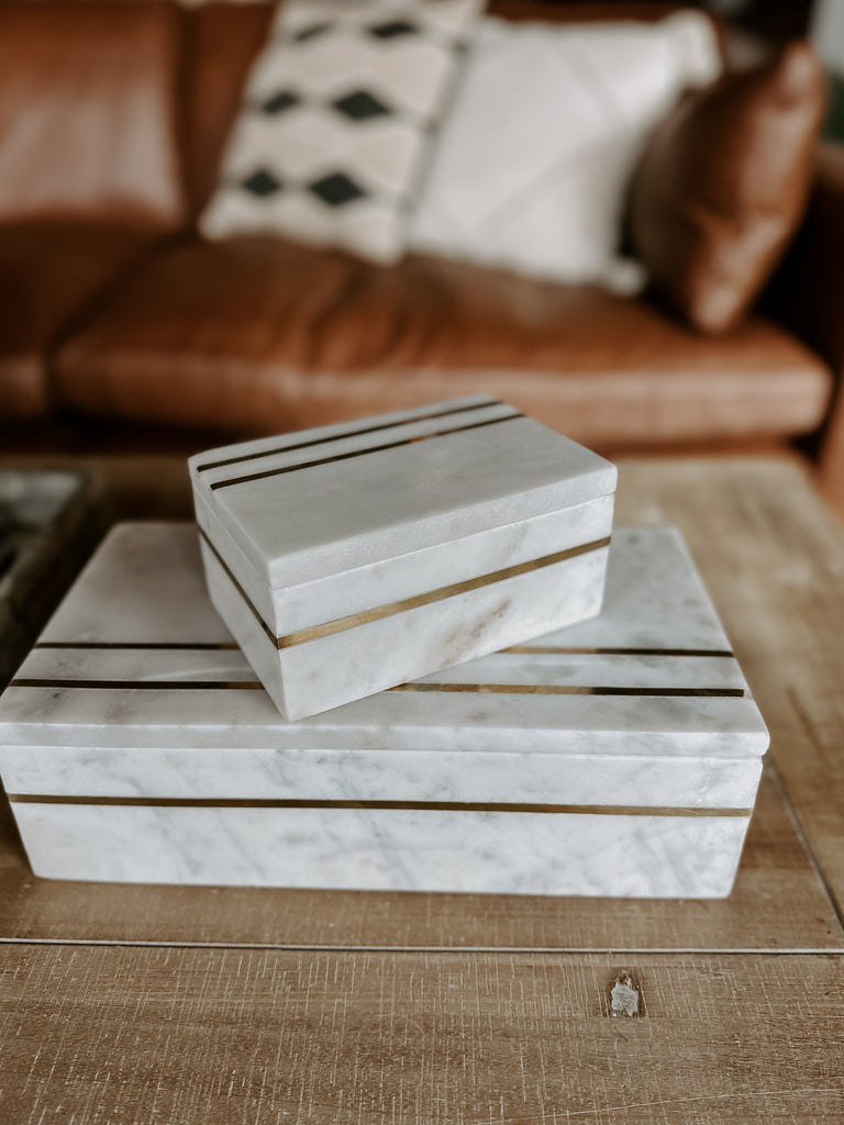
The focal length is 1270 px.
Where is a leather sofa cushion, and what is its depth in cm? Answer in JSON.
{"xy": [421, 349], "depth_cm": 106.1}
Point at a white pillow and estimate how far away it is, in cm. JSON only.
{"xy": [554, 142], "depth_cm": 123.5}
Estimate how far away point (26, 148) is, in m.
1.410
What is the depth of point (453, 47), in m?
1.332
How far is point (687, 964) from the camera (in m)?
0.584
